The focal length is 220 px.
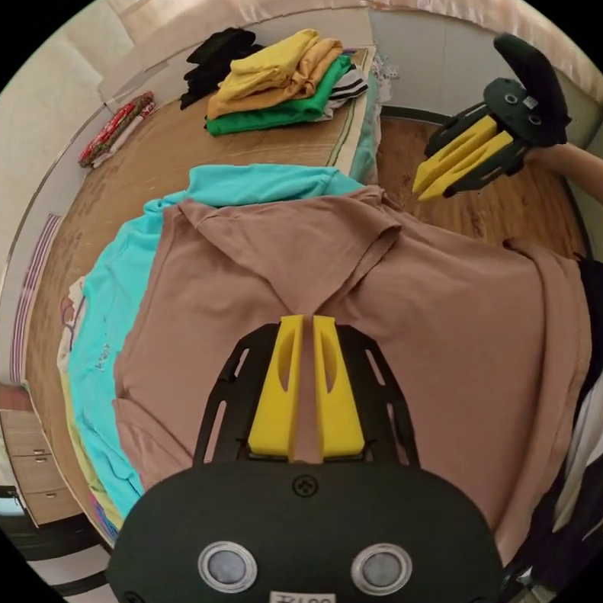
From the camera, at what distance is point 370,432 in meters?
0.061

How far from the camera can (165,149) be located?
0.565m

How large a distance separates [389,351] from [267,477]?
17.3 centimetres

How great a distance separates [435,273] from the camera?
0.655 feet

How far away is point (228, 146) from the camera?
1.428ft

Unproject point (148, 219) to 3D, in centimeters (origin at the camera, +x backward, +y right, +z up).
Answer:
(-39.6, -34.1, 18.7)

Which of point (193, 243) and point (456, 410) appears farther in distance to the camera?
point (193, 243)

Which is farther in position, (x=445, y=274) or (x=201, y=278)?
(x=201, y=278)

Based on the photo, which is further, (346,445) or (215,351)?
(215,351)

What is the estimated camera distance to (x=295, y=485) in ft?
0.139

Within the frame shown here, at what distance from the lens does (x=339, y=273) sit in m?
0.220

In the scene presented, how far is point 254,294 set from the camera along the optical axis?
0.772 ft

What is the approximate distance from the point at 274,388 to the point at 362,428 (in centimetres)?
3.6

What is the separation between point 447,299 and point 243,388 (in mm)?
203

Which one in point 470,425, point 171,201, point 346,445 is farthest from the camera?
point 171,201

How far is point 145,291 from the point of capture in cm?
27.3

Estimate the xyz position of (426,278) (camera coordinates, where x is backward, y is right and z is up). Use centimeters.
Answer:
(-20.0, 12.9, 2.6)

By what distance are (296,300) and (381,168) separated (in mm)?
1135

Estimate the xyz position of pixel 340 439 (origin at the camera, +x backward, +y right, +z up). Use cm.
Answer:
(-6.0, 1.2, -4.4)

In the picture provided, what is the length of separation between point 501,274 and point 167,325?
1.344ft

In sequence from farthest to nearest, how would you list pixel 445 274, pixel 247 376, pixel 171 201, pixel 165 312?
pixel 171 201
pixel 165 312
pixel 445 274
pixel 247 376

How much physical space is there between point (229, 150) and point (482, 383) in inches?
24.21

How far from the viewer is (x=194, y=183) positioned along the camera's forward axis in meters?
0.321
